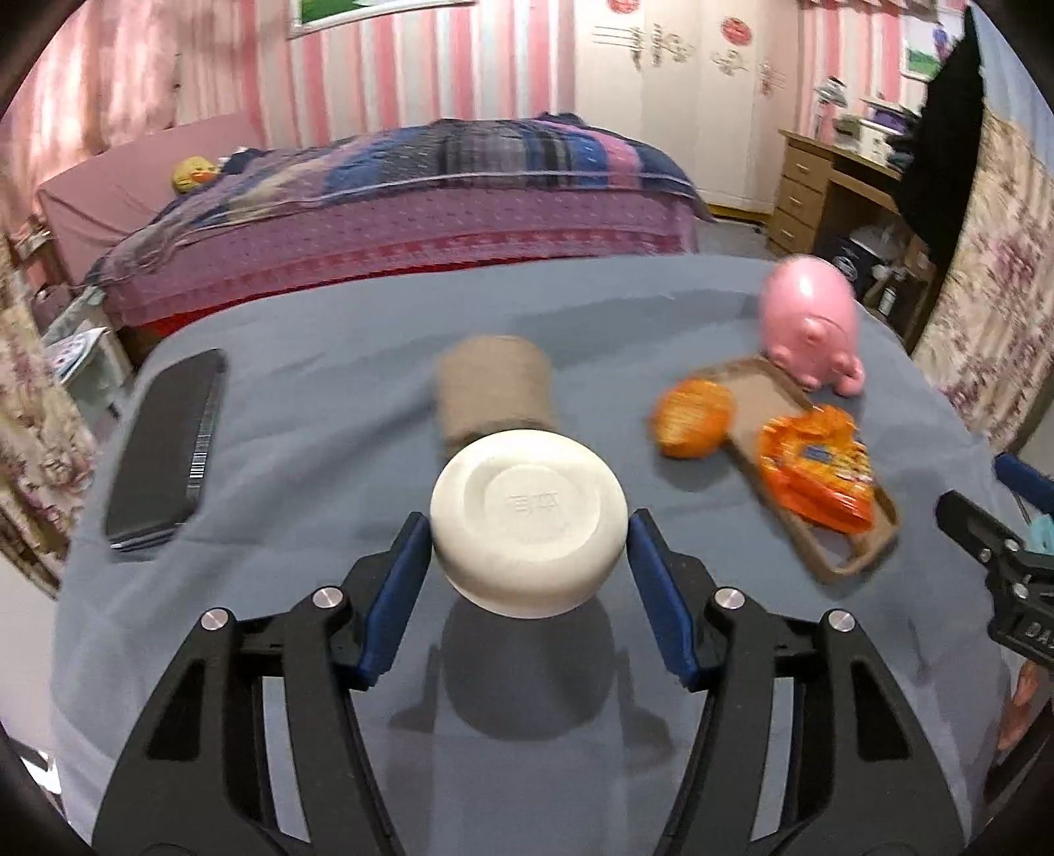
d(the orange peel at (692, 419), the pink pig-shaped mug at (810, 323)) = 11.0 cm
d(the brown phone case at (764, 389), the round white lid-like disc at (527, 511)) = 18.9 cm
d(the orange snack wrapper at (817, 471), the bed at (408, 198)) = 102.4 cm
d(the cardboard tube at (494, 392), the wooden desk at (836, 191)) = 215.0 cm
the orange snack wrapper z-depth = 15.3 cm
